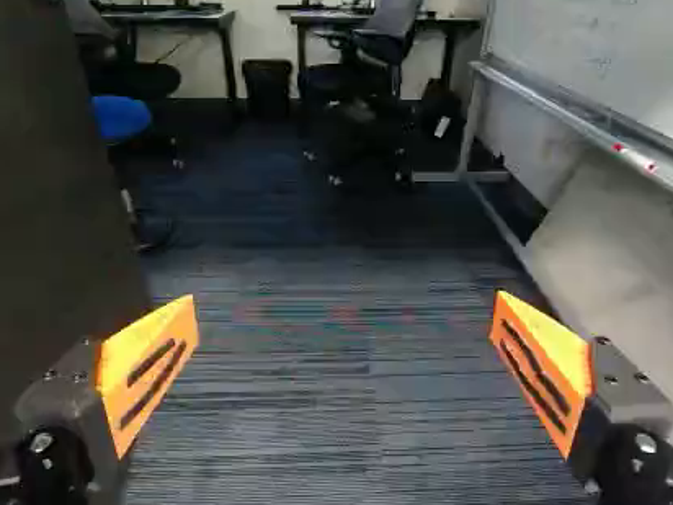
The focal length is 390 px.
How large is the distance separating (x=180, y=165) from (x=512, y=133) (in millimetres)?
1868

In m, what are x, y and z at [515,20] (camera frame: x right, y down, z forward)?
(0.685, -0.890, 1.413)

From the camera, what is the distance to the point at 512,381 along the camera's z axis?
116.5 cm

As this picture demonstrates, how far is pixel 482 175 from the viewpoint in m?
2.066

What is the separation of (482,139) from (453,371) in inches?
69.38

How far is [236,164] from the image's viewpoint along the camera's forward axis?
226.8 cm

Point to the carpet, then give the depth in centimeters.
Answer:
[324,430], 104.7 centimeters

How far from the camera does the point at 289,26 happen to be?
9.163 ft

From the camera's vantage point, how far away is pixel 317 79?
193.7 centimetres

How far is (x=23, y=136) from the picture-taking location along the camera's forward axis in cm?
58.2

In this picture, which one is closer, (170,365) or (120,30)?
(170,365)

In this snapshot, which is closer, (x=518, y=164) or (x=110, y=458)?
(x=110, y=458)

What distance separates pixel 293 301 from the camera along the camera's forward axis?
1.404m

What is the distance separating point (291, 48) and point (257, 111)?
0.560 metres

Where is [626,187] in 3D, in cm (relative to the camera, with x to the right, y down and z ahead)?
(85.7, -19.5, 113.3)

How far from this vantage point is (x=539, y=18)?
4.125 ft

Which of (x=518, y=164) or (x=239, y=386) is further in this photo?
(x=518, y=164)

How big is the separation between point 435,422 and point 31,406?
3.589 feet
